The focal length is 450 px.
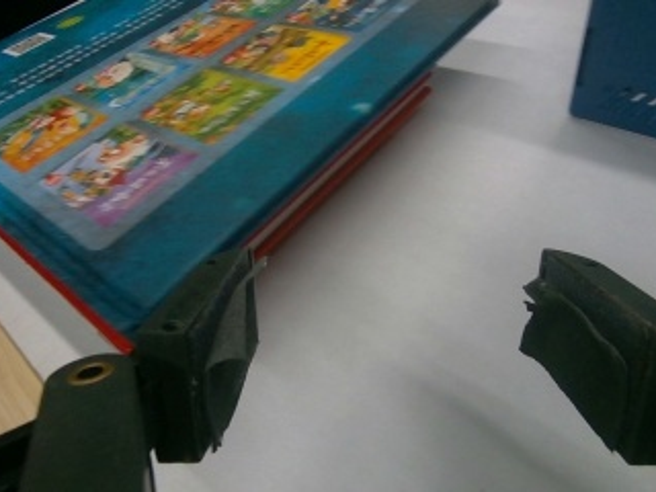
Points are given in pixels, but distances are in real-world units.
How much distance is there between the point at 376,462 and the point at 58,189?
0.163 m

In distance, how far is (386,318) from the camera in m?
0.158

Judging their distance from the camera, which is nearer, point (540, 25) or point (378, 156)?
point (378, 156)

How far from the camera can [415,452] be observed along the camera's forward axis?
0.128m

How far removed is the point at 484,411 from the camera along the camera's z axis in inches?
5.12

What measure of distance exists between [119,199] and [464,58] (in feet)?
0.645

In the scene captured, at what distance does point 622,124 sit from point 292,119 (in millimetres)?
141

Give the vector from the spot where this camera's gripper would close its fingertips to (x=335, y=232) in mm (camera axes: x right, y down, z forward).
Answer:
(-12, -12, 77)

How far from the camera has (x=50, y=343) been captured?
0.611 ft

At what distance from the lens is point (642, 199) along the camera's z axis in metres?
0.162

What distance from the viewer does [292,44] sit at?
0.740 feet

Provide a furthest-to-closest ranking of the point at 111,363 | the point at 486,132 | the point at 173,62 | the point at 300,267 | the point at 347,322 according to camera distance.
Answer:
1. the point at 173,62
2. the point at 486,132
3. the point at 300,267
4. the point at 347,322
5. the point at 111,363

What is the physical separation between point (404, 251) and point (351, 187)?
4.6 cm

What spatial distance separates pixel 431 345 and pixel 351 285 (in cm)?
3.9

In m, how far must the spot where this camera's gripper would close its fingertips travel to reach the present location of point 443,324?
0.050

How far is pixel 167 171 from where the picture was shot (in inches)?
7.16

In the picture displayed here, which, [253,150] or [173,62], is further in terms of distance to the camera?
[173,62]

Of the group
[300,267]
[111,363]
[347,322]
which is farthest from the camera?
[300,267]

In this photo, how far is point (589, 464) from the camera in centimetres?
11.5

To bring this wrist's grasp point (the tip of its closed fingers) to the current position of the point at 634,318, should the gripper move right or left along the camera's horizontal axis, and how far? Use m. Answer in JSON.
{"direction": "right", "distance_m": 0.032}

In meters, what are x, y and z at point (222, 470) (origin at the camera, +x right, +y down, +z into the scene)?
(-0.032, 0.069, 0.138)

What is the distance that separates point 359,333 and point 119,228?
9.5 cm

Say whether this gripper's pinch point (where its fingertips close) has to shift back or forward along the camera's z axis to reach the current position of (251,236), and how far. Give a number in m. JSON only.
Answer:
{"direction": "forward", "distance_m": 0.048}

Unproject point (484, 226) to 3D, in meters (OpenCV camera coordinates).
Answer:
(0.062, -0.008, 0.172)

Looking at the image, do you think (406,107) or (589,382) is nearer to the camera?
(589,382)

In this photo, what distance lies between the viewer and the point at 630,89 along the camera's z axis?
172 mm

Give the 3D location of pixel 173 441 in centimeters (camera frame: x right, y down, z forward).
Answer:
(-2.4, 3.0, 6.9)
